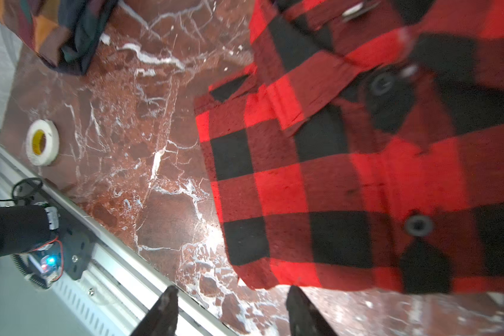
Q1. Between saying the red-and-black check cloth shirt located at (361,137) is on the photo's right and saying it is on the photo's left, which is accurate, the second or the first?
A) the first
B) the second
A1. A

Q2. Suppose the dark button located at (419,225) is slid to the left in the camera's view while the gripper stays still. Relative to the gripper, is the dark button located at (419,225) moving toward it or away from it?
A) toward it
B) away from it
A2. A

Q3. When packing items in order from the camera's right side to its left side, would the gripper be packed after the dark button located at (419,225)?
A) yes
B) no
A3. A

